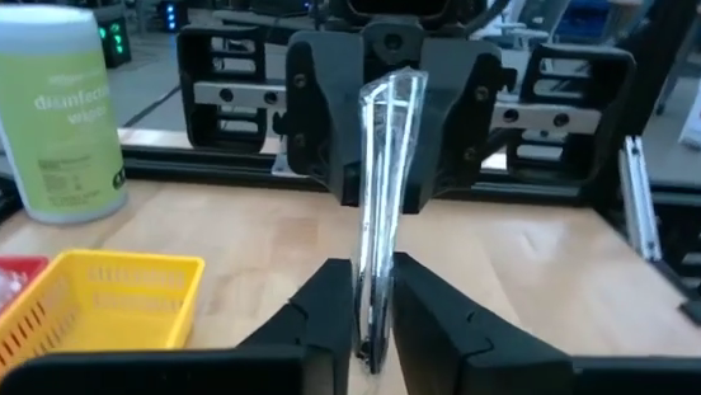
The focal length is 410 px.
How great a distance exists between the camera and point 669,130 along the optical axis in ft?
11.282

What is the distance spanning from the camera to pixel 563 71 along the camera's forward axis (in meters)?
0.175

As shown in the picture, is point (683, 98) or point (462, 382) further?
point (683, 98)

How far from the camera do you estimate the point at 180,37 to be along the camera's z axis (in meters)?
0.176

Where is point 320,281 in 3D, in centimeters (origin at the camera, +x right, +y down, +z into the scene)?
(-0.6, 1.8, 8.6)

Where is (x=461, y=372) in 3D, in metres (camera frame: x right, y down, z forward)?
(0.017, 0.026, 0.062)

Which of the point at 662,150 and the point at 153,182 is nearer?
the point at 153,182

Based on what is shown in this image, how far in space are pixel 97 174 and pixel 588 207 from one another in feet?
2.028

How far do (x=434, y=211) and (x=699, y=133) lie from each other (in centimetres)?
350.4

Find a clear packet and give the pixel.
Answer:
(382, 191)

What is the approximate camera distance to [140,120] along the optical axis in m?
3.042

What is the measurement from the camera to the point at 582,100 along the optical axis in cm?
17.3

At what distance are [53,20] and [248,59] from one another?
0.308 meters

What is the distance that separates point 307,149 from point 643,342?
1.201 ft

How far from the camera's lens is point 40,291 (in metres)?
0.282

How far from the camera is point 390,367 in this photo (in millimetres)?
317

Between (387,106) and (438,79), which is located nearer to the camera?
(387,106)

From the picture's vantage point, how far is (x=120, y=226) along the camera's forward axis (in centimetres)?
44.8
